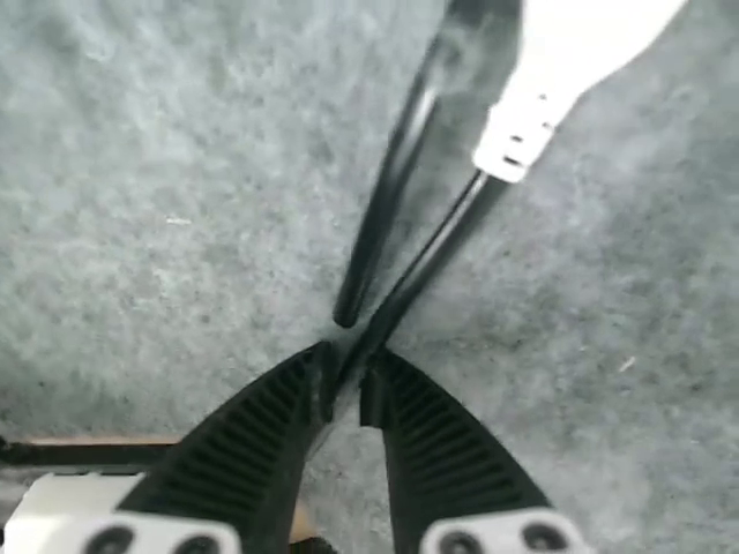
Give me the depth of the point at (234,185). Answer: 11.1 centimetres
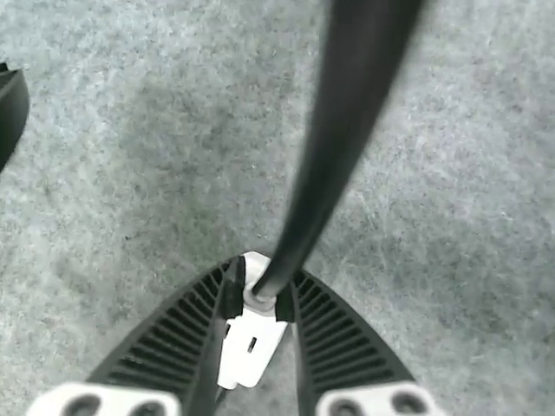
Give me the depth of the point at (71,229). Answer: 21.7 centimetres
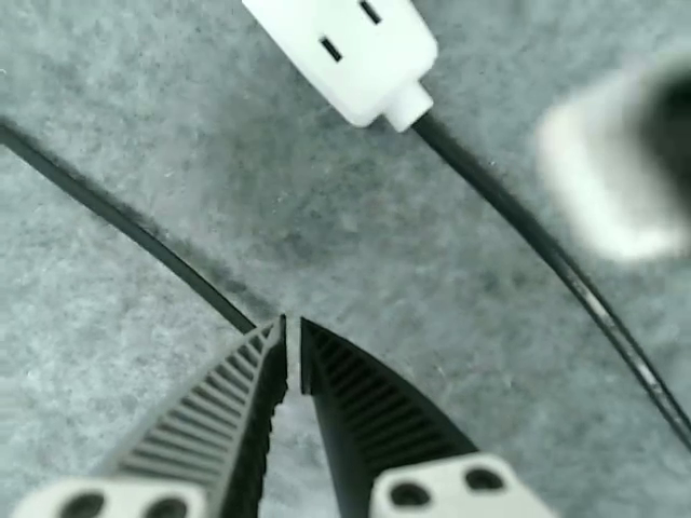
Give me the depth of the white socket at (346,50). Answer: 10.4 centimetres
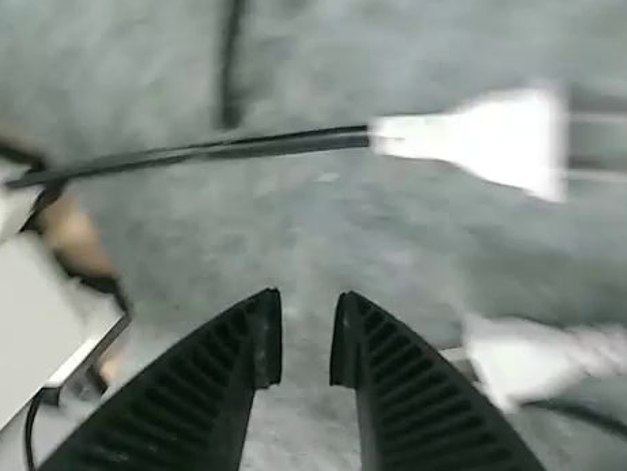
Give me the depth of the white two-prong plug at (482,140). Answer: 14.2 centimetres
